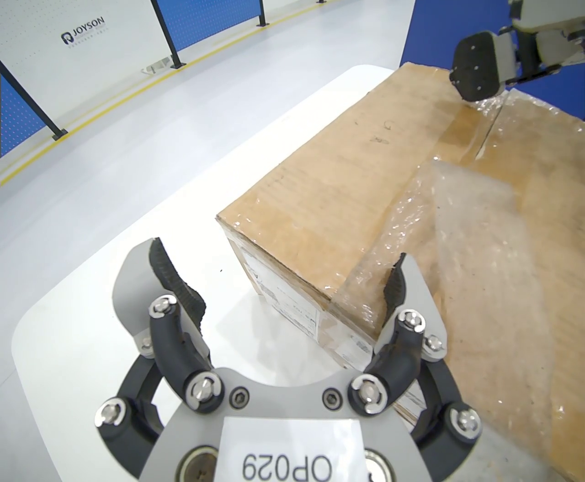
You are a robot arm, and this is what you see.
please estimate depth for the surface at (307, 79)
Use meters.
1.886 meters.
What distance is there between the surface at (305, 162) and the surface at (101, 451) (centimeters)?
35.7 centimeters.
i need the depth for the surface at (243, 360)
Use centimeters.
24.7 centimeters.
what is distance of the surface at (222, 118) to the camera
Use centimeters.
167.9 centimeters.
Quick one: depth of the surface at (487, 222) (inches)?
5.2 inches.
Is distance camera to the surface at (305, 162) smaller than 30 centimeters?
Yes.
